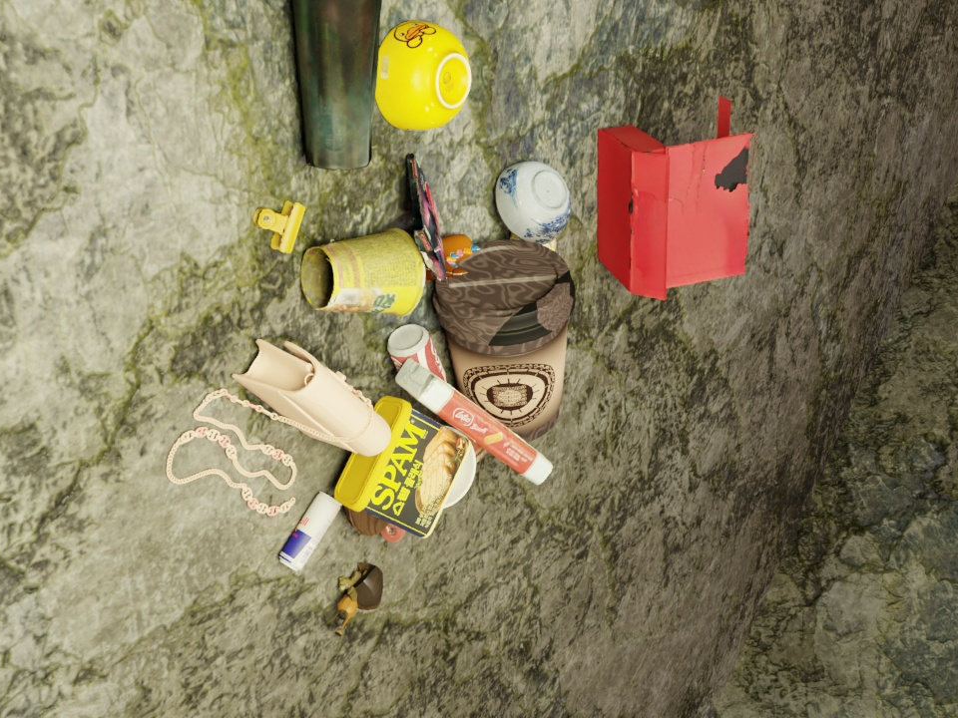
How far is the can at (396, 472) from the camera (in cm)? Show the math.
Edge pixels: (406, 400), (351, 515)
Physical span ~ 14.9 cm
Span in the image = sqrt((406 - 351)**2 + (515 - 400)**2) = 127 px
Focal length ~ 920 px
Depth = focal length * physical span / span in the image = 920 * 14.9 / 127 = 107.9 cm
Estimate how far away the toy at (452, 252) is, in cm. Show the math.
Edge pixels: (418, 248), (478, 248)
Physical span ~ 7.0 cm
Span in the image = 478 - 418 = 60 px
Depth = focal length * physical span / span in the image = 920 * 7.0 / 60 = 107.3 cm
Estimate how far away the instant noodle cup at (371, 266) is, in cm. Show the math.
Edge pixels: (300, 272), (425, 272)
Physical span ~ 13.5 cm
Span in the image = 425 - 300 = 125 px
Depth = focal length * physical span / span in the image = 920 * 13.5 / 125 = 99.4 cm
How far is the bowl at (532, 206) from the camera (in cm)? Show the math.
Edge pixels: (533, 160), (533, 242)
Physical span ~ 10.5 cm
Span in the image = 242 - 160 = 82 px
Depth = focal length * physical span / span in the image = 920 * 10.5 / 82 = 117.8 cm
